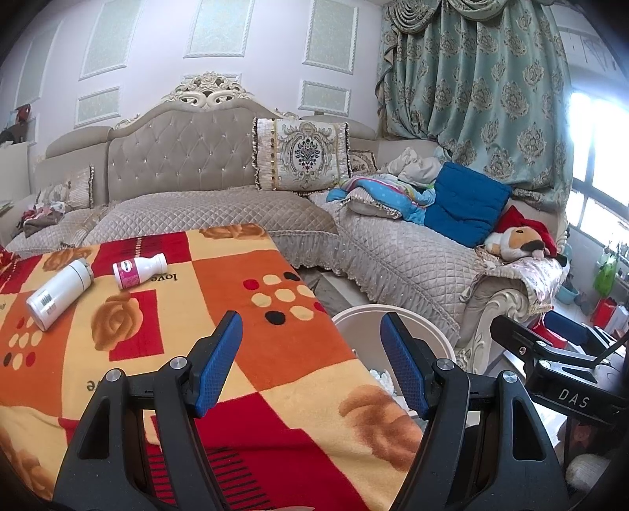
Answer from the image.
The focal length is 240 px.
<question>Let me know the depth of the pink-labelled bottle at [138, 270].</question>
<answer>approx. 354 millimetres</answer>
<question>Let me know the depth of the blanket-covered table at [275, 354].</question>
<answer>approx. 286 millimetres</answer>
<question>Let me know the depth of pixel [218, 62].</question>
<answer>approx. 1304 millimetres</answer>
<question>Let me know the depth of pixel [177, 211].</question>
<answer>approx. 1050 millimetres</answer>
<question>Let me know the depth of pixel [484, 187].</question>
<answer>approx. 941 millimetres</answer>
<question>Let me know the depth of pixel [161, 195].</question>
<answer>approx. 1255 millimetres</answer>
